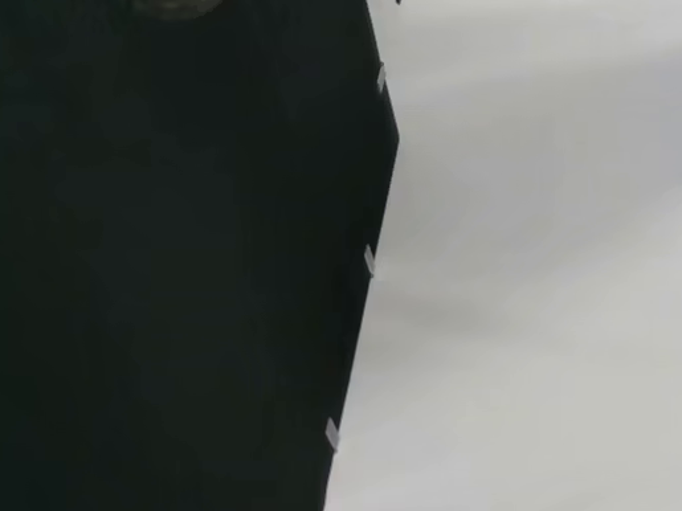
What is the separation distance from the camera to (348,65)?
0.979 meters

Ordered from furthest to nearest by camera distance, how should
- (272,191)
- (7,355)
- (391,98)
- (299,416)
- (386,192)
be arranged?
1. (391,98)
2. (386,192)
3. (299,416)
4. (272,191)
5. (7,355)

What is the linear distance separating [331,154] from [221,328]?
328 millimetres

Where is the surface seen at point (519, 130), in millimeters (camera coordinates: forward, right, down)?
(1121, 245, -172)

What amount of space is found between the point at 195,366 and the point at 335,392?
324 mm

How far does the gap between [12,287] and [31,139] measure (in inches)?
3.19

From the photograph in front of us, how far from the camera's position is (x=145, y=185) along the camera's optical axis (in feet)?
1.771

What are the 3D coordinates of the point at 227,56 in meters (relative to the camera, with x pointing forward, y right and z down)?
(0.662, -0.093, -0.163)

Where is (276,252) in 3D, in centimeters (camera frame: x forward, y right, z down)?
(74.8, -6.0, -0.3)

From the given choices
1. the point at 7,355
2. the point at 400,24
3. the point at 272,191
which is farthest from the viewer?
the point at 400,24

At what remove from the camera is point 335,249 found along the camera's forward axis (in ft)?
2.993

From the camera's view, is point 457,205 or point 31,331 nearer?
point 31,331

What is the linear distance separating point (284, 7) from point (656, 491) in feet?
1.892

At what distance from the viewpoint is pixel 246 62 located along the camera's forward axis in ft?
2.291

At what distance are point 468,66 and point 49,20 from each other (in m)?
0.848

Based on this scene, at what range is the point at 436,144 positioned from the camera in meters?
1.154

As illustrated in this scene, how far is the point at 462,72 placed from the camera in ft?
3.960

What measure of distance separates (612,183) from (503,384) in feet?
1.026

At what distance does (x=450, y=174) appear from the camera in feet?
3.650

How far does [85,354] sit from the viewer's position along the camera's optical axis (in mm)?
474

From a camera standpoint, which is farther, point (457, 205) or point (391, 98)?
point (391, 98)

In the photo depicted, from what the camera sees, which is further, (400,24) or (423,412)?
(400,24)

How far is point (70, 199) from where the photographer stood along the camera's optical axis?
18.28 inches
